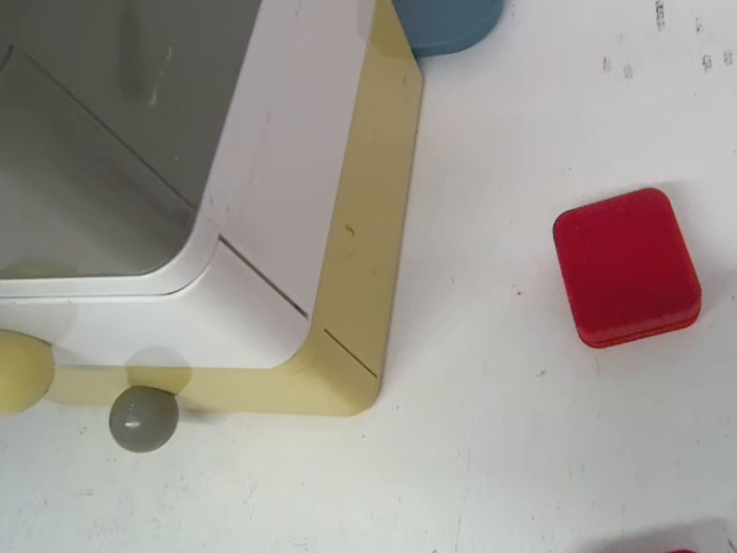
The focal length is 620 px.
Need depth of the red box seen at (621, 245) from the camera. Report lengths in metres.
About 0.28 metres.
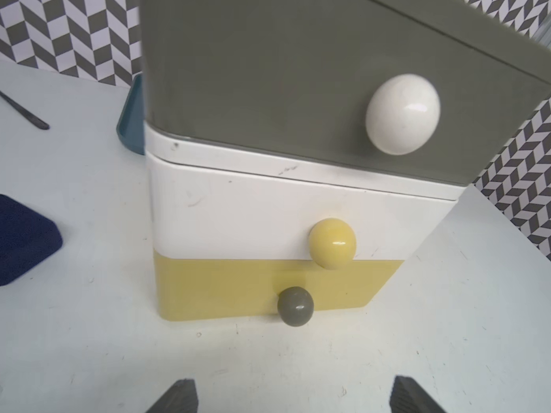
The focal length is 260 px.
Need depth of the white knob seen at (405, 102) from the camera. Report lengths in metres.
About 0.11 metres.
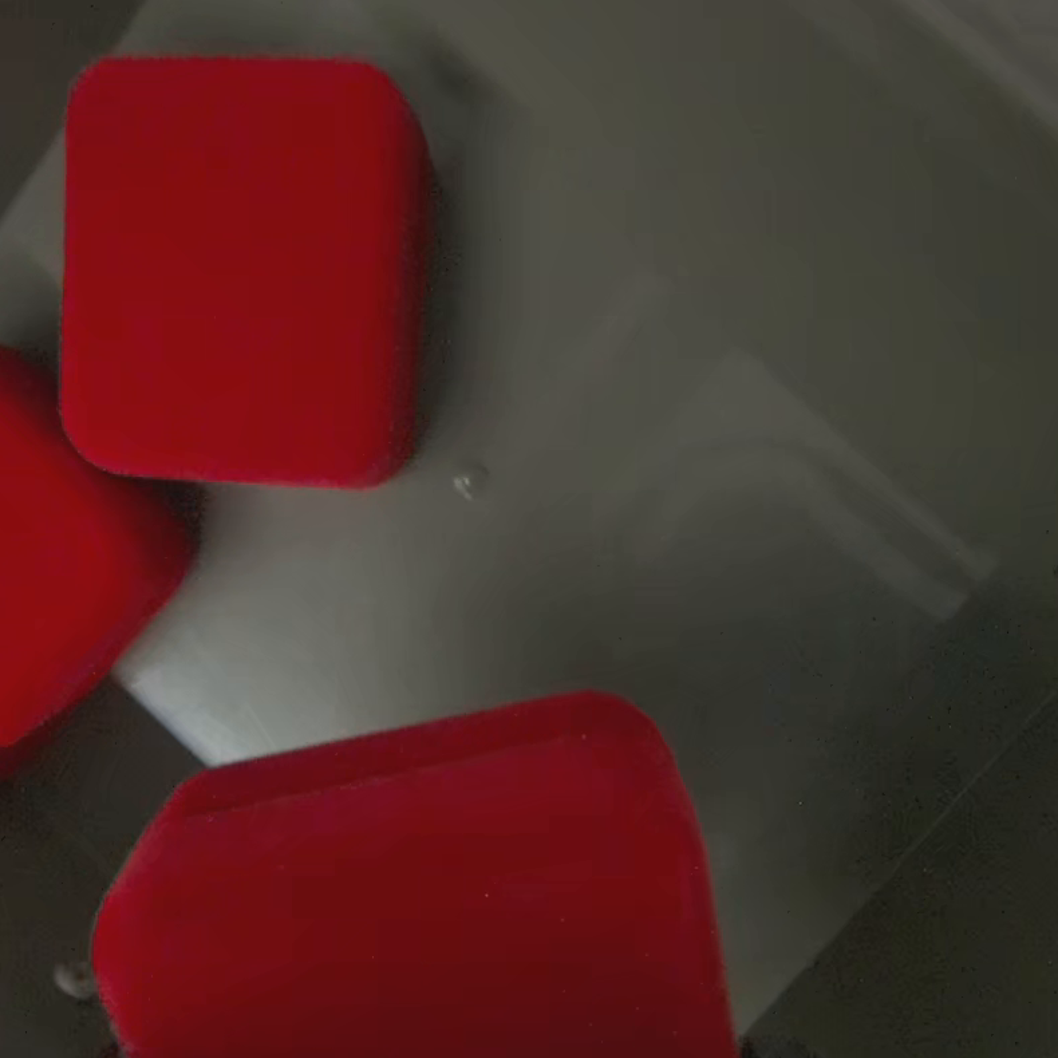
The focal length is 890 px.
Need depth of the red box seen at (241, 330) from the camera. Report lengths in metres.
About 0.14 metres.
